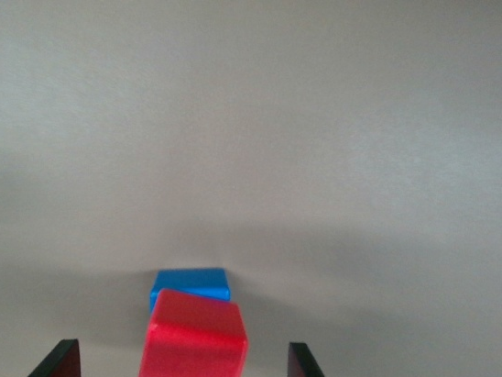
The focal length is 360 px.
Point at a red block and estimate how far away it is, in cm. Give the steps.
Pixel: (191, 368)
Opposite edges: (144, 348), (243, 368)
Size in pixels = √((243 - 144)² + (368 - 348)²) = 101 px
Physical size ≈ 4.9 cm
Distance = focal length · physical size / size in pixels = 360 · 4.9 / 101 = 17.5 cm
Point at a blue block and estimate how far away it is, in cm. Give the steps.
Pixel: (191, 285)
Opposite edges: (150, 293), (227, 280)
Size in pixels = √((227 - 150)² + (293 - 280)²) = 78 px
Physical size ≈ 5.2 cm
Distance = focal length · physical size / size in pixels = 360 · 5.2 / 78 = 24.0 cm
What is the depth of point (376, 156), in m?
0.257
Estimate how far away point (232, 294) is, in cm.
26.7
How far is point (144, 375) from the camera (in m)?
0.172
